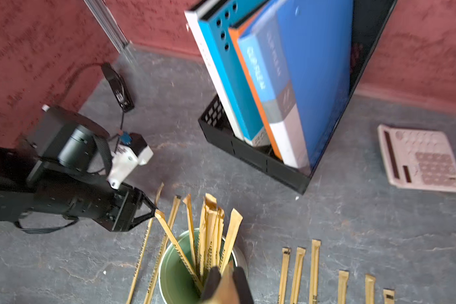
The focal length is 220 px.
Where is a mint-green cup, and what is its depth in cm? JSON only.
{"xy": [177, 289], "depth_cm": 32.1}
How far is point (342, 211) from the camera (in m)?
0.437
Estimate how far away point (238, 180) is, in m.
0.495
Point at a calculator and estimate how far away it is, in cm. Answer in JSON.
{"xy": [418, 157], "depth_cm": 43.4}
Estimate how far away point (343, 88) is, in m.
0.449
